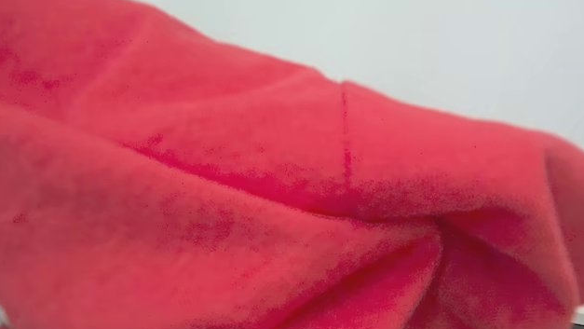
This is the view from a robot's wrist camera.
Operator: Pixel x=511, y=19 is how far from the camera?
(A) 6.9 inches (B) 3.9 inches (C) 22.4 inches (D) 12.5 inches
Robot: (C)
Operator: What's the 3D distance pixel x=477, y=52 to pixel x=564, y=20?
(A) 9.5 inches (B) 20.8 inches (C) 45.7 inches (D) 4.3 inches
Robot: (D)
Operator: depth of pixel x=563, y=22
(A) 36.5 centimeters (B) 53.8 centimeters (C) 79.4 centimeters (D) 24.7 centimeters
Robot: (B)
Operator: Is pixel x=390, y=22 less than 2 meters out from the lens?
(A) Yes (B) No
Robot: (A)
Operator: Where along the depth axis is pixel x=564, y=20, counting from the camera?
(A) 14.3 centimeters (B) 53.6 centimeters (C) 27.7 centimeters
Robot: (B)
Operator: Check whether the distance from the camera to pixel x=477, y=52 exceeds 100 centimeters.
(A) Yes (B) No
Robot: (B)
